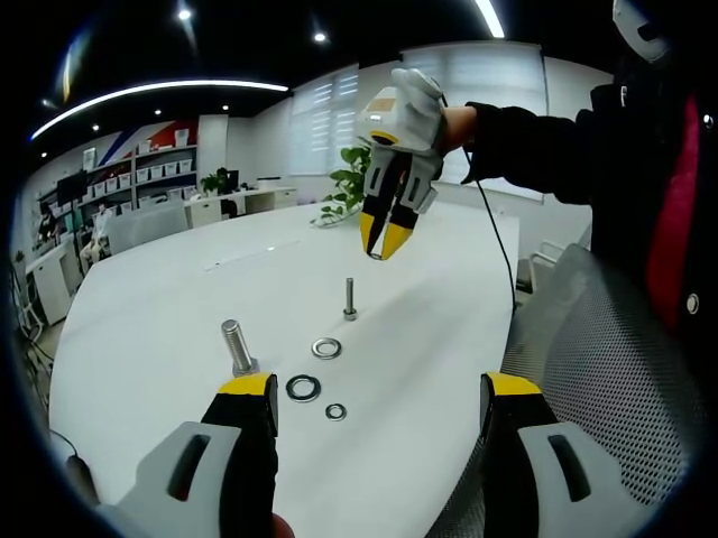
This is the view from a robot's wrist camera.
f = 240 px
Please report the distance between the lens and the point at (220, 233). Use millimetres. A rough figure will do.

751

Need the farther of the point at (414, 369) and the point at (472, 457) from the camera.

point at (414, 369)

Find the depth of the point at (246, 136). Use millimetres. A rough figure will do.

4085

Could you figure out which of the point at (402, 404) and the point at (517, 336) is farther away?

point at (517, 336)

How far is the point at (246, 136) from the point at (472, 457)? Use millimetres. A rough figure will do.

5874

What distance separates the point at (240, 209) from the camera? Use millimetres. A rough figure will do.

3156

